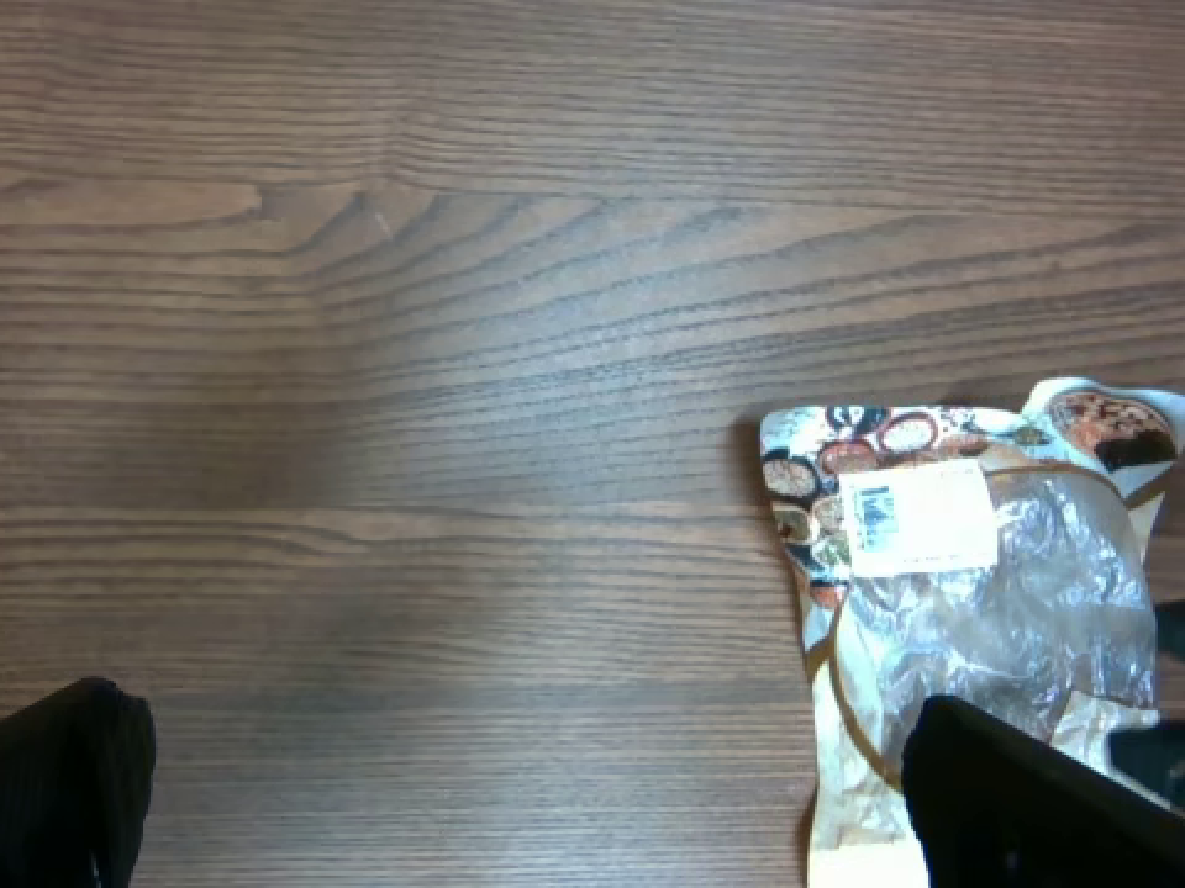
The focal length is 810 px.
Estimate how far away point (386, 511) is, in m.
0.31
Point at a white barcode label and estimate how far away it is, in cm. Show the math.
Pixel: (917, 509)
Endpoints: (845, 529), (992, 510)
Span in pixels = sqrt((992 - 845)**2 + (529 - 510)**2) = 148 px
Physical span ~ 5.1 cm
Distance = focal length * physical span / span in pixels = 810 * 5.1 / 148 = 27.9 cm
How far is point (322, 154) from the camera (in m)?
0.30
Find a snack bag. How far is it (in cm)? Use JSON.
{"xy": [966, 514], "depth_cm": 28.6}
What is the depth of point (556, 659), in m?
0.32
